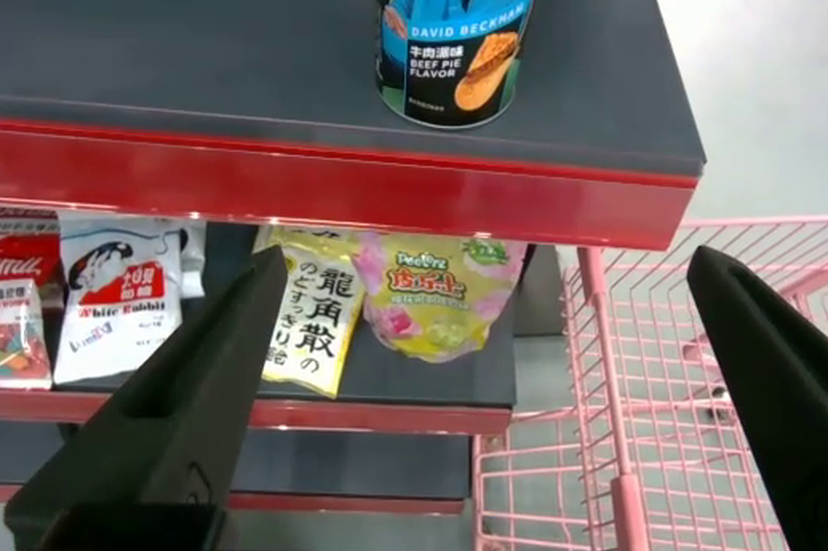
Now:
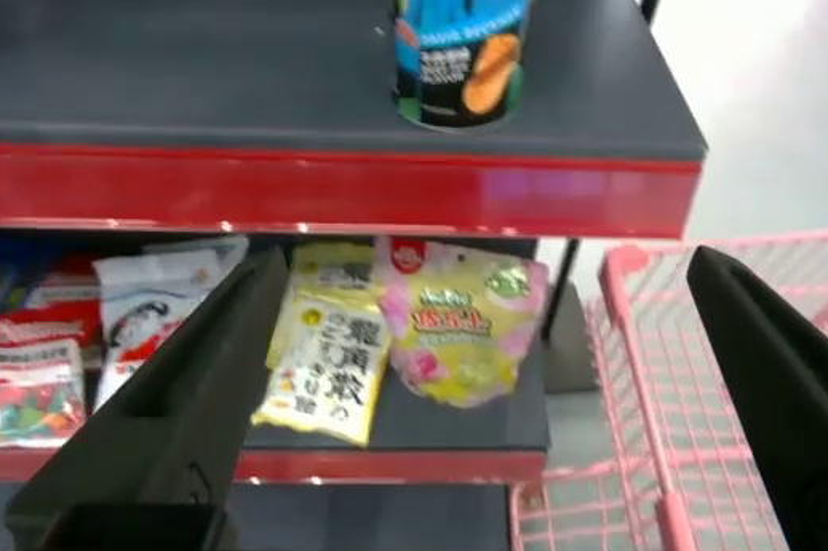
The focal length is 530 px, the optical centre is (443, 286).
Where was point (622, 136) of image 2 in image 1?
[620, 144]
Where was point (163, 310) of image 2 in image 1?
[127, 251]
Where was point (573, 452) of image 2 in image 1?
[535, 397]
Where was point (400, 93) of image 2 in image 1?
[384, 80]
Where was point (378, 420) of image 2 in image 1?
[347, 370]
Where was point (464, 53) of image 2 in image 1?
[457, 50]
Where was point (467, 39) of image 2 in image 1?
[462, 36]
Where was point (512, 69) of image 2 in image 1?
[508, 65]
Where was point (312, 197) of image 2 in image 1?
[285, 188]
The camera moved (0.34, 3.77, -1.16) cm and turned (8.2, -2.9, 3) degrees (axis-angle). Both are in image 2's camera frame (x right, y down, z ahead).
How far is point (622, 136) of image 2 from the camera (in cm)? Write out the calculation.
In image 1: (620, 144)
Lens distortion: small
With the camera's turn undone = (620, 144) rotated by (-8.2, 2.9, -3) degrees = (639, 211)
Parallax in y = 211 - 136 = 75 px
Pixels from centre = 211 - 286 = -75 px
Depth = (focal length · move down - pixels from centre · move ahead) / parallax = (530 · 3.77 - (-75) · (-1.16)) / 75 = (1998.1 - 87) / 75 = 1911.1 / 75 = 25.5 cm
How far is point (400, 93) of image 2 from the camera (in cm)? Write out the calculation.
In image 1: (384, 80)
Lens distortion: small
With the camera's turn undone = (384, 80) rotated by (-8.2, 2.9, -3) degrees = (405, 166)
Parallax in y = 166 - 93 = 73 px
Pixels from centre = 166 - 286 = -120 px
Depth = (focal length · move down - pixels from centre · move ahead) / parallax = (530 · 3.77 - (-120) · (-1.16)) / 73 = (1998.1 - 139.2) / 73 = 1858.9 / 73 = 25.5 cm
